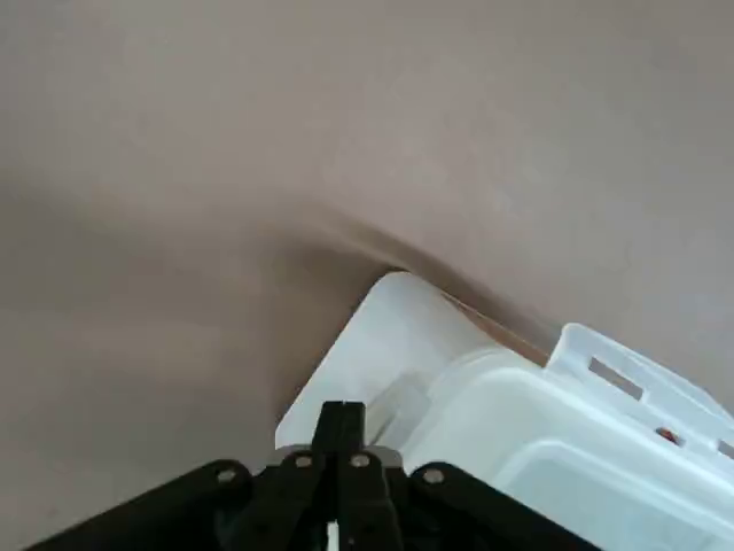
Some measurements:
Any idea how far the point at 6,394 is from the point at 197,29, in metres? Just the number.

0.199

Estimate the distance from the camera to the point at 641,350. Give it in metres. Just the number.

0.326

Given the point at 197,29 and the point at 6,394, return the one closer to the camera.

point at 197,29

Depth reading at the point at 403,276, in metres? Just the number.

0.241

is the point at 674,55 nearer to camera compared to the point at 259,69
Return a boolean.

false

How far apart are the point at 493,92 and the point at 259,69 in real space, point to point, in metres? Just the number.

0.116

Distance, the point at 674,55 to the point at 403,276, in metres? Just the number.

0.194

Estimate the distance from the camera to the point at 493,92. Give it in metres. Just the number.

0.226

